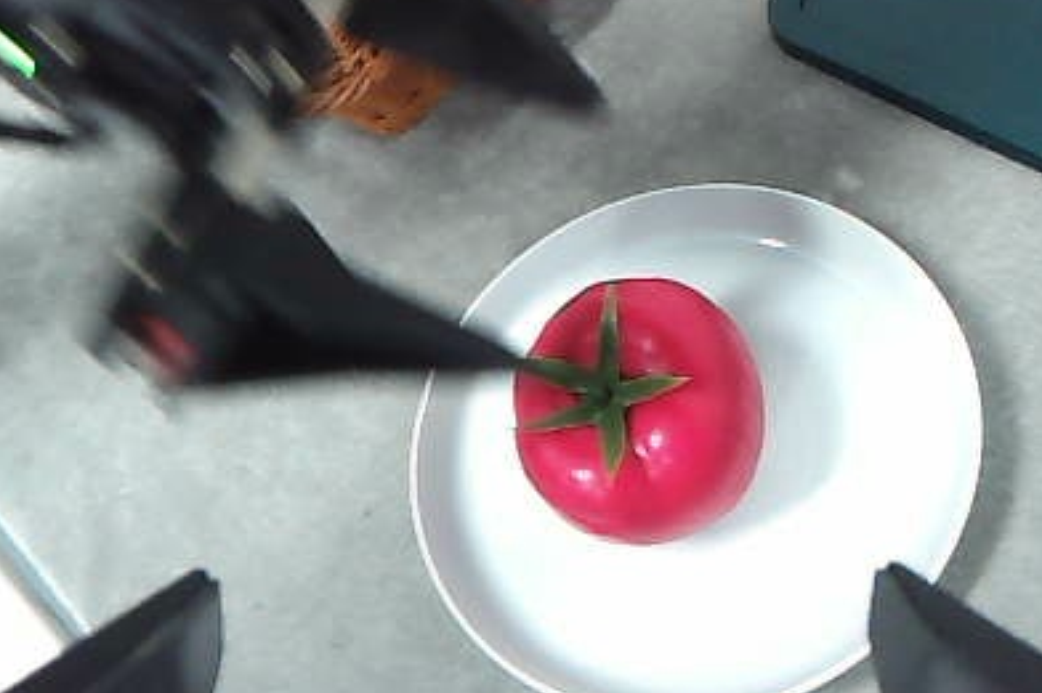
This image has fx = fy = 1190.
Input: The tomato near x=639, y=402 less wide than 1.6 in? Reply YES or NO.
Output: NO
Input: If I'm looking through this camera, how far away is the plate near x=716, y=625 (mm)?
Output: 364 mm
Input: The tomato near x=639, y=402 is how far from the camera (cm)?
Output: 34.1 cm
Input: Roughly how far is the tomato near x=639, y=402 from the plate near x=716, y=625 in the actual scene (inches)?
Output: 3.0 in
